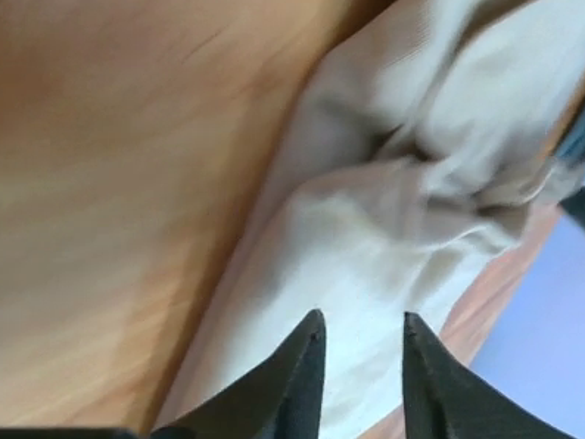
In camera coordinates, pixel (x=237, y=103) has a depth of 5.3 inches.
Pixel (x=137, y=226) has a depth from the camera of 5.2 inches.
Relative to the camera, pixel (x=291, y=268) sits at a depth of 6.3 inches.
The depth of pixel (x=120, y=360) is 6.1 inches.
